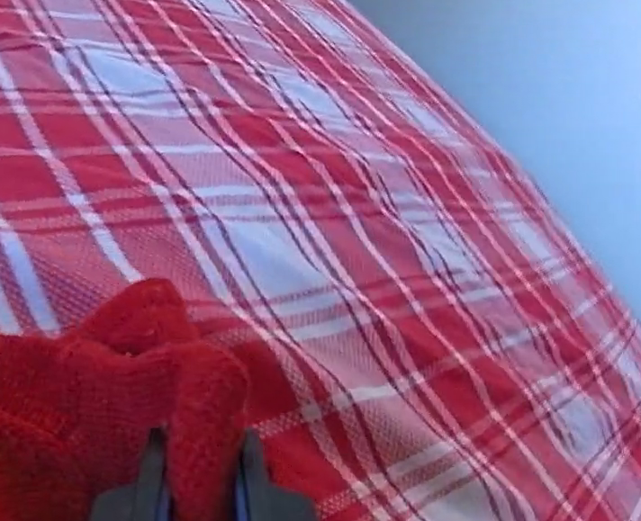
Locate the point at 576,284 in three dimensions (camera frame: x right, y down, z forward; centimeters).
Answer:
(26.0, 1.9, 51.1)

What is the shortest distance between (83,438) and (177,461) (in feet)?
0.126

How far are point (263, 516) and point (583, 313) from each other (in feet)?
1.545

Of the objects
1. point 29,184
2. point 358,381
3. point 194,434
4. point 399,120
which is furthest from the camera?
point 399,120

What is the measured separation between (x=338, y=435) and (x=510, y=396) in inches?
5.82

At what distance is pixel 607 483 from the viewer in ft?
1.053

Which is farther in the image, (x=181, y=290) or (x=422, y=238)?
(x=422, y=238)

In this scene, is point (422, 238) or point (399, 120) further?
point (399, 120)

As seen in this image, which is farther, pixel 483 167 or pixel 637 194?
pixel 637 194

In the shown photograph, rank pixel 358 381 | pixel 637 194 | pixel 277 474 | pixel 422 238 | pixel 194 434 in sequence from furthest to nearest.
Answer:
pixel 637 194
pixel 422 238
pixel 358 381
pixel 277 474
pixel 194 434

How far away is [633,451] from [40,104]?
0.477 m

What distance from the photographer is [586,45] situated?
1.258m

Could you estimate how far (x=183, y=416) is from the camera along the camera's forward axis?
0.098m

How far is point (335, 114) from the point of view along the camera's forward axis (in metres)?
0.434

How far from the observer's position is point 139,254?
220 mm

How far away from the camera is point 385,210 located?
1.214 feet

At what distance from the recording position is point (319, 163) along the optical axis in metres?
0.360

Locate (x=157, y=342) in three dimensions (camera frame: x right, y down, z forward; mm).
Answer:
(-40, 20, 129)

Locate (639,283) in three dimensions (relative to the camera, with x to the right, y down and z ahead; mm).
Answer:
(835, 40, 1253)

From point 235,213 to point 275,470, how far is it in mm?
133

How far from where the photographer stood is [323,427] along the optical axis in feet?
0.715

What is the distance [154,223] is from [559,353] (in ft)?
1.032

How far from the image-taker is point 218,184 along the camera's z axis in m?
0.284
